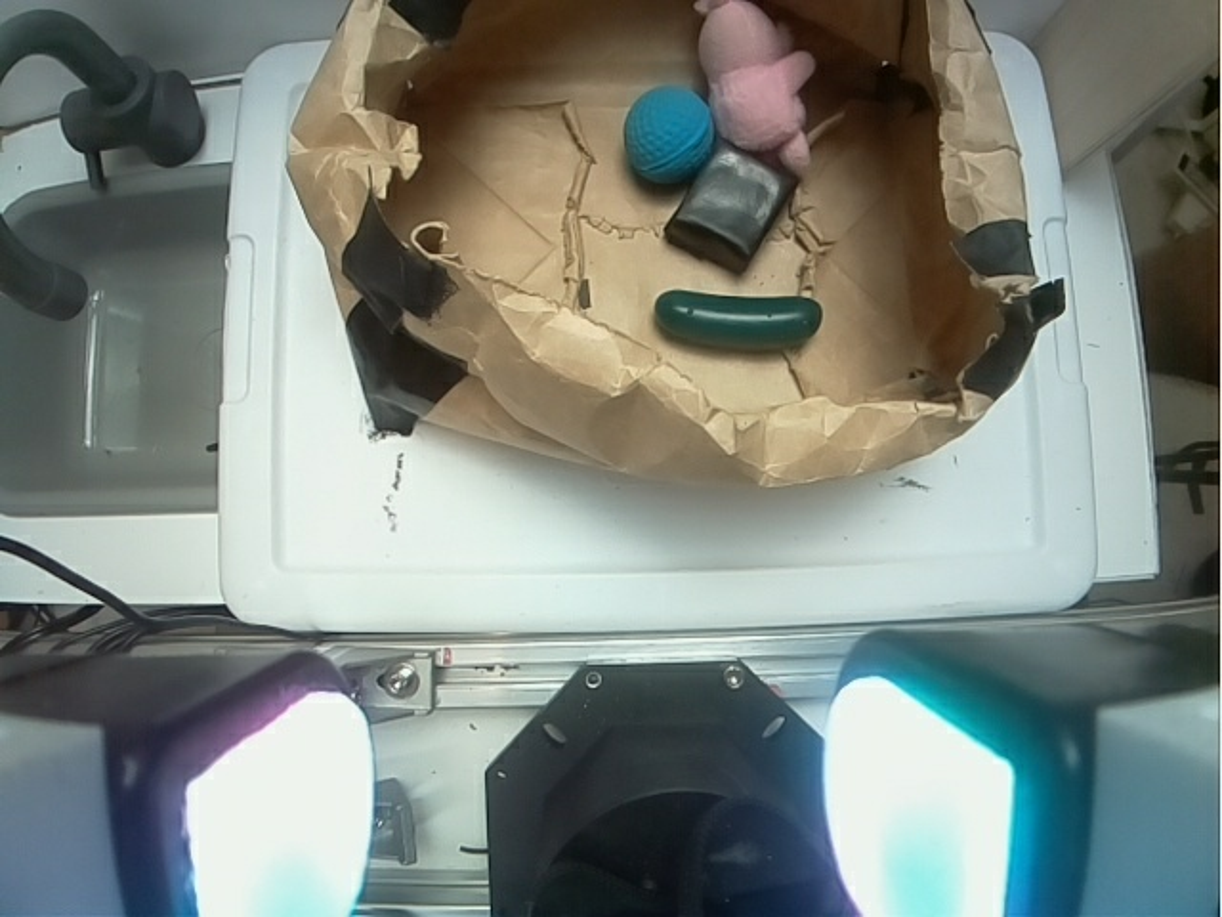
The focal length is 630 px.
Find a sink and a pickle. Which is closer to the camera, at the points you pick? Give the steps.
Sink: pixel (105, 344), depth: about 32.7 cm
Pickle: pixel (739, 318), depth: about 27.6 cm
Depths: 27.6 < 32.7
Closer to the camera: pickle
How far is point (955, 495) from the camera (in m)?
0.289
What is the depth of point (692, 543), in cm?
28.8
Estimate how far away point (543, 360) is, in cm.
18.9
